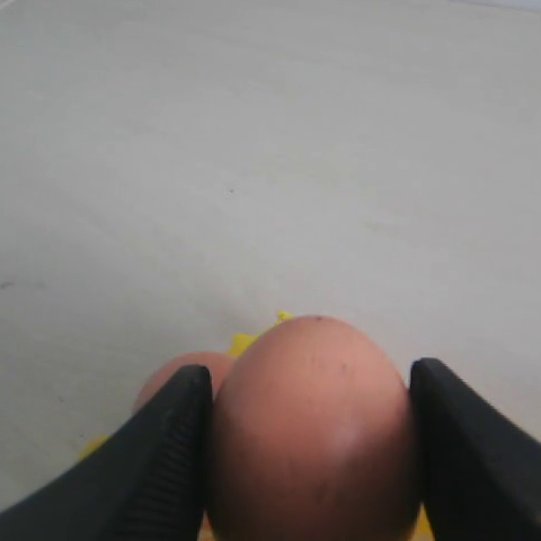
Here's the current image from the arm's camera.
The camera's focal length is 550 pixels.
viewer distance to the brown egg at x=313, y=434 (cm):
9.3
